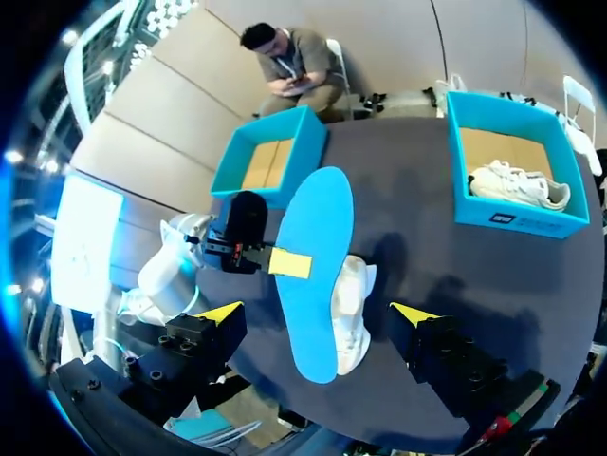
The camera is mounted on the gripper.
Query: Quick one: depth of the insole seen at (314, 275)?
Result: 19.2 cm
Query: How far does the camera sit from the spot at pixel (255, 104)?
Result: 219.1 cm
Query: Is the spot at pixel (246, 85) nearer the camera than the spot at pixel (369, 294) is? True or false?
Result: false
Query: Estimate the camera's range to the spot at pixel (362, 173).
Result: 53.7 cm
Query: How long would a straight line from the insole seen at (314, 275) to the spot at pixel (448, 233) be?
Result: 36.8 cm
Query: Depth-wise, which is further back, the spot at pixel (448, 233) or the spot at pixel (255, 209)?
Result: the spot at pixel (448, 233)
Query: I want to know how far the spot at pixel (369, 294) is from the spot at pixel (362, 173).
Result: 32.5 cm
